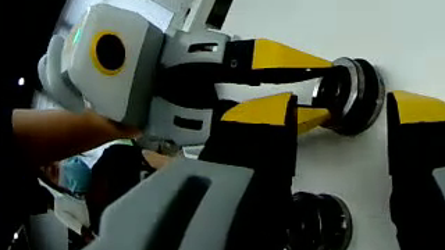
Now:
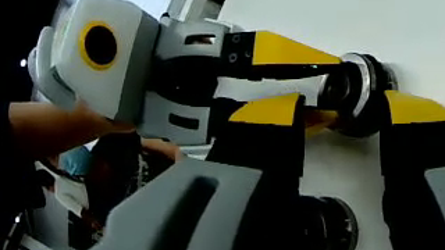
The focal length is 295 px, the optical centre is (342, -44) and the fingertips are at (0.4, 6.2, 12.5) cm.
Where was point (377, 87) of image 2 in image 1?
[365, 87]
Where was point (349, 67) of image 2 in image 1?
[340, 70]
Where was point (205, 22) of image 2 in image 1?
[207, 33]
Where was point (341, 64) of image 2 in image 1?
[333, 67]
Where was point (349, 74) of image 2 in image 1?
[340, 76]
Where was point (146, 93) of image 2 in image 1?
[152, 99]
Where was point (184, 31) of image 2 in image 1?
[187, 40]
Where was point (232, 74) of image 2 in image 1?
[233, 79]
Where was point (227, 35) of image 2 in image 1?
[228, 43]
